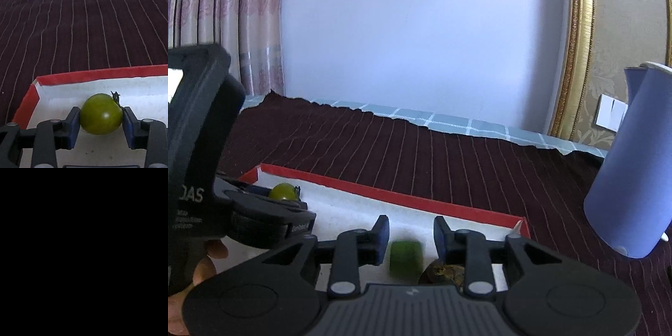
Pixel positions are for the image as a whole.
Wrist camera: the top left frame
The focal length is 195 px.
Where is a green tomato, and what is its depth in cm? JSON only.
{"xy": [100, 114], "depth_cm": 13.4}
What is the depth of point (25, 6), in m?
0.419
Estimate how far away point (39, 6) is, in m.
0.399
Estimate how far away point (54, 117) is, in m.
0.186
